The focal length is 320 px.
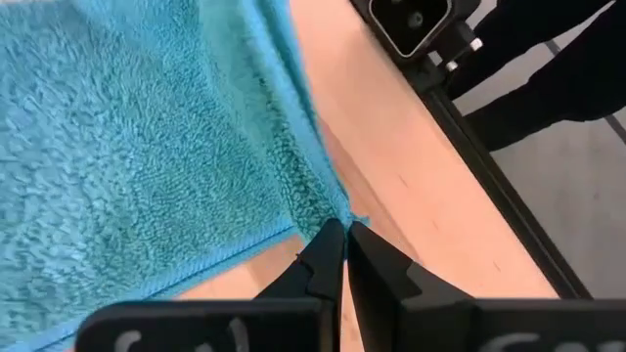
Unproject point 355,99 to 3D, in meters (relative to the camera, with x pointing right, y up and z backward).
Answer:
(0.023, 0.047, -0.186)

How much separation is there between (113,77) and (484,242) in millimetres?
214

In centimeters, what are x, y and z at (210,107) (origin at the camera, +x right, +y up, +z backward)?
(-5.2, 3.6, -15.7)

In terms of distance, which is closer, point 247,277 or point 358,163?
point 247,277

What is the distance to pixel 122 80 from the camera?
0.15 metres

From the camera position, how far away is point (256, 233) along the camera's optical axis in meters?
0.15

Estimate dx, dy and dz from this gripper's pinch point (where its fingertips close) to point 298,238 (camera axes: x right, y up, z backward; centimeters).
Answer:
(-1.8, -0.9, -4.4)

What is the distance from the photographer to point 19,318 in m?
0.12

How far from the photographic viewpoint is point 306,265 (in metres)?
0.07

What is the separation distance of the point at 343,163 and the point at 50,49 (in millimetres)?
150

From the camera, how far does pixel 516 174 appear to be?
4.142 feet

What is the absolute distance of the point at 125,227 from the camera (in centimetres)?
13.5

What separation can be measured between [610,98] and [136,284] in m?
0.91

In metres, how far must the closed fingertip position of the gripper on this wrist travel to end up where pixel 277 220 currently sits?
0.05

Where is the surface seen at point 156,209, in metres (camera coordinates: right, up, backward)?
(-0.071, -0.014, -0.140)

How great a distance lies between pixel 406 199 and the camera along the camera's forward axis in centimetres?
17.6

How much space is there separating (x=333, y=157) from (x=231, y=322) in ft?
0.46

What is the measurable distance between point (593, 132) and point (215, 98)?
190.0cm

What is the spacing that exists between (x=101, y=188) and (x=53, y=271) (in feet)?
0.12

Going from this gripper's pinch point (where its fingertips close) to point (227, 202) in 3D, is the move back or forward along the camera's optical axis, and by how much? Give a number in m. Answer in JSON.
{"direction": "forward", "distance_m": 0.039}

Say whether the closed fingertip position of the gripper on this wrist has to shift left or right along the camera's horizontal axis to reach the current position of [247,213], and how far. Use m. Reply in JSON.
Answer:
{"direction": "left", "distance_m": 0.042}

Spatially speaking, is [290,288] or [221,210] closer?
[290,288]

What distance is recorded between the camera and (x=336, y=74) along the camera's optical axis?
0.612 feet

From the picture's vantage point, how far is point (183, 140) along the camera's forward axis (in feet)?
0.49

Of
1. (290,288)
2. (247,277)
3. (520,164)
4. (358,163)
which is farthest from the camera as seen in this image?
(520,164)

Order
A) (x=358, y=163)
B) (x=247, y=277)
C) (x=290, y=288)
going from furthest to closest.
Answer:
(x=358, y=163) → (x=247, y=277) → (x=290, y=288)
